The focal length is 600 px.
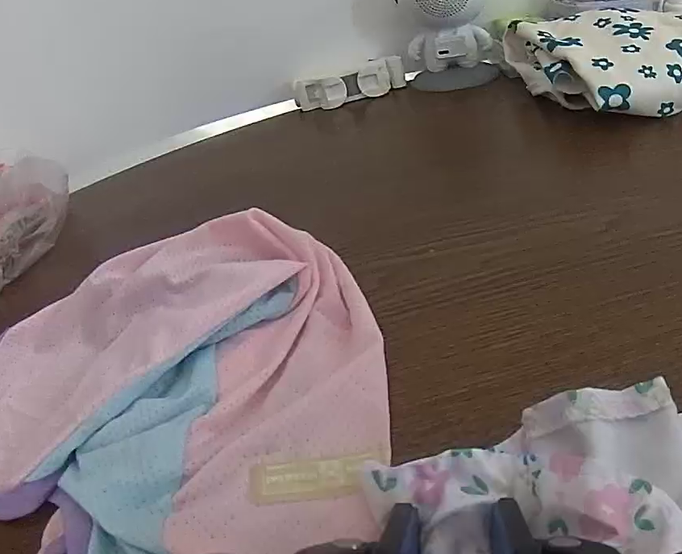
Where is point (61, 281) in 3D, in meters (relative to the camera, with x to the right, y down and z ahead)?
(-0.206, -0.004, 0.407)

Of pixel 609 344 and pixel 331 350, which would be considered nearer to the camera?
pixel 609 344

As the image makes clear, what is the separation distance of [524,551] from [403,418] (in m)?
0.11

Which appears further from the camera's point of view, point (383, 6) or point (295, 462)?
point (383, 6)

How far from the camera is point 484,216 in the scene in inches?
12.16

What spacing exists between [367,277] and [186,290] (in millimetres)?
87

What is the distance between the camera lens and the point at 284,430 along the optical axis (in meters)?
0.20

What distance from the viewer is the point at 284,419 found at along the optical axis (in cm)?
20.0

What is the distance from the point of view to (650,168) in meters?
0.31

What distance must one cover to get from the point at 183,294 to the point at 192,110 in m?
0.36

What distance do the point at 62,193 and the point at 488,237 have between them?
1.304 feet

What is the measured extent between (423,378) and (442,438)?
0.03 meters

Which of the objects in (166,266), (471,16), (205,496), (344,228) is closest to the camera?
(205,496)

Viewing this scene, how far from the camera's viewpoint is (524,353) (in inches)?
8.49

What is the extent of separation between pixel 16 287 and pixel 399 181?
310 millimetres

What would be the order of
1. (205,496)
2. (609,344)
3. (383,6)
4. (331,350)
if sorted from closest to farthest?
1. (205,496)
2. (609,344)
3. (331,350)
4. (383,6)

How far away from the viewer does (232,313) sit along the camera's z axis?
0.817ft

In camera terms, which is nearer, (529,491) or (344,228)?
(529,491)

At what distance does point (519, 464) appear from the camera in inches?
5.87

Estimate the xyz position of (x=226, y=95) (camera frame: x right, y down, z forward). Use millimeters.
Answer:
(-119, -184, 580)

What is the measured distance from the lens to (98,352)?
0.945ft

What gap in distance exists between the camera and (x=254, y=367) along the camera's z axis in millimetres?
233

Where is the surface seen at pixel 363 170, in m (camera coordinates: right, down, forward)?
(0.014, -0.072, 0.399)
